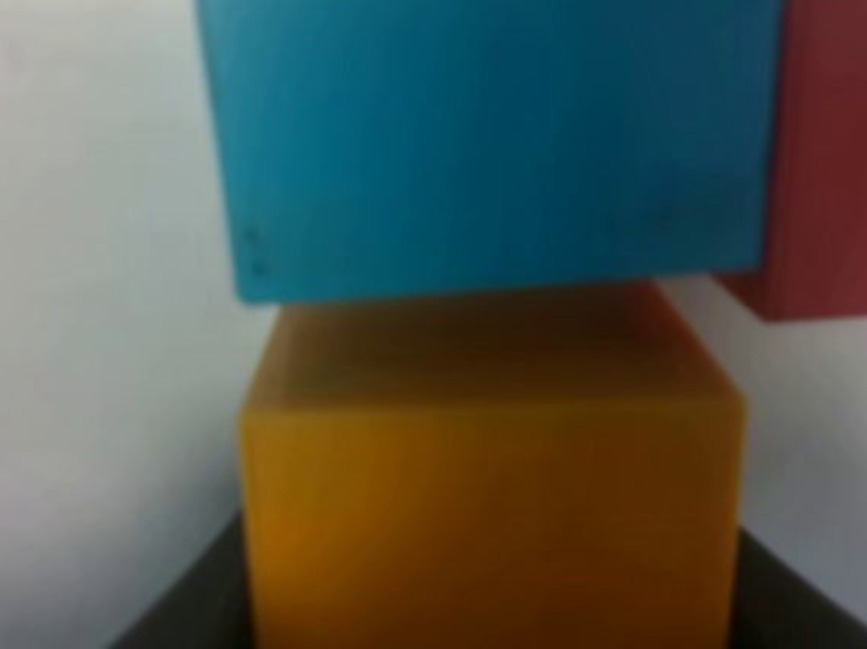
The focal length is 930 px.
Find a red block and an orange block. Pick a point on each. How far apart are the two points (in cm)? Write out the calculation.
Red block: pixel (841, 112), depth ≈ 7.3 cm
Orange block: pixel (488, 511), depth ≈ 8.8 cm
Gap in the image plane ≈ 4.3 cm
Depth gap = 8.8 − 7.3 = 1.5 cm
Total distance = √(gap in the image plane² + depth gap²) = √(4.3² + 1.5²) = 4.6 cm
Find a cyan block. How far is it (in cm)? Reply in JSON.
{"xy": [488, 95], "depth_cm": 7.2}
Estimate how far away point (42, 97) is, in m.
0.106
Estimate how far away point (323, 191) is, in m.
0.074
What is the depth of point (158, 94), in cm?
10.7
